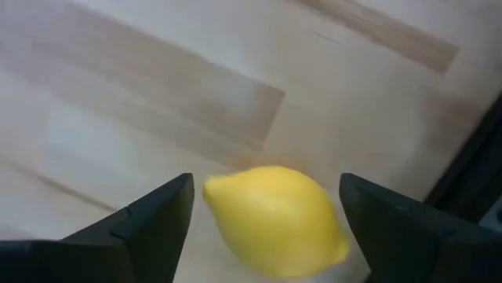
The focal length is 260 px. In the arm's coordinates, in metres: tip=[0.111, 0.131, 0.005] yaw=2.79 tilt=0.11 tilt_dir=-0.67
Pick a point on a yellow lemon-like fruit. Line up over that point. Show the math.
Yellow lemon-like fruit: pixel (272, 207)
Where the gripper would land: (274, 183)
Offset right in the picture ≈ 0.000 m
Offset up in the picture ≈ -0.006 m
Picture right, in the arm's axes = (cos(yaw), sin(yaw)) = (cos(2.79), sin(2.79)) = (-0.939, 0.344)
Picture up, in the arm's axes = (-sin(yaw), cos(yaw)) = (-0.344, -0.939)
Move = offset right * picture right + offset up * picture up = 0.000 * (-0.939, 0.344) + (-0.006) * (-0.344, -0.939) = (0.002, 0.006) m
Target = tip + move = (0.111, 0.131) + (0.002, 0.006) = (0.113, 0.137) m
Distance to move = sqrt(0.002^2 + 0.006^2) = 0.006 m
Already lined up (within 0.02 m)? 0.006 < 0.02, so yes
